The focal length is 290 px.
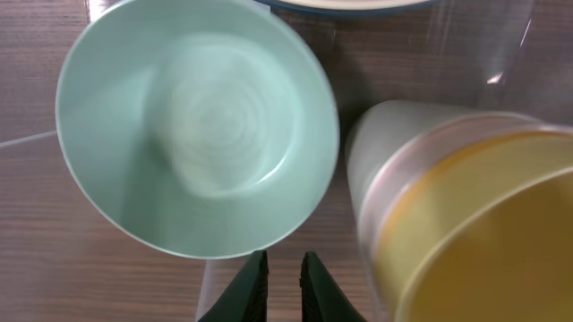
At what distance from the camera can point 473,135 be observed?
8.4 centimetres

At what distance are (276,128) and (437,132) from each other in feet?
0.335

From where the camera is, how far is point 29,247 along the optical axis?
0.216 meters

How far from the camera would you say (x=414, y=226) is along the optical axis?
8.3cm

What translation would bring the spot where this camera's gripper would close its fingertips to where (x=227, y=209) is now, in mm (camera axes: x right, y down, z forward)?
(-36, -3, 89)

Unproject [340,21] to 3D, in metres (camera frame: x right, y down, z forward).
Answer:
(0.030, -0.079, 0.163)

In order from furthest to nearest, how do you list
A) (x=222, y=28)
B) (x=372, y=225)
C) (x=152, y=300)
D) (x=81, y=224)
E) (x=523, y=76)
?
(x=152, y=300) > (x=81, y=224) > (x=523, y=76) > (x=222, y=28) > (x=372, y=225)

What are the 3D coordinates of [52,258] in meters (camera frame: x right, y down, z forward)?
(-0.179, 0.074, 0.220)

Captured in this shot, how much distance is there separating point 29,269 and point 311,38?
0.884 feet

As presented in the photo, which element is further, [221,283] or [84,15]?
[221,283]

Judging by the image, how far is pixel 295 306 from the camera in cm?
24.0

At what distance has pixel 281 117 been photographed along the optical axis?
178 mm

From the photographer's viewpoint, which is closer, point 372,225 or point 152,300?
point 372,225

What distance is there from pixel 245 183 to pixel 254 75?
0.069m

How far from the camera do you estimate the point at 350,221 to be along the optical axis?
21.1cm

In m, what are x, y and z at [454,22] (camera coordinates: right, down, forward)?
(0.096, -0.079, 0.164)

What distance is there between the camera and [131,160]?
0.168m

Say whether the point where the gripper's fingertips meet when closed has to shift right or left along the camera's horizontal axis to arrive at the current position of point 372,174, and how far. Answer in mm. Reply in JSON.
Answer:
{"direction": "right", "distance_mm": 34}

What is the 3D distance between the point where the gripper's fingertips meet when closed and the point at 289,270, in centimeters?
14.1

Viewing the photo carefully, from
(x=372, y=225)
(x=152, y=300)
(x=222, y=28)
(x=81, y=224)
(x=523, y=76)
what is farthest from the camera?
(x=152, y=300)

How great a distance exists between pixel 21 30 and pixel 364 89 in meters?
0.199

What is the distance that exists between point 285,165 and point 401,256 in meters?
0.109

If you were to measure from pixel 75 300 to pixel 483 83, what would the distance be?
34.0cm

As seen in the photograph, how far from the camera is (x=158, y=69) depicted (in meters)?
0.162

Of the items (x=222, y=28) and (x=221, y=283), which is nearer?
(x=222, y=28)

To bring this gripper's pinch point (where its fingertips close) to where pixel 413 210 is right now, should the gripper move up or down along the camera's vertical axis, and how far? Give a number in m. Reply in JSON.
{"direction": "up", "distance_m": 0.019}

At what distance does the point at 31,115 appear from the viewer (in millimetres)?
180
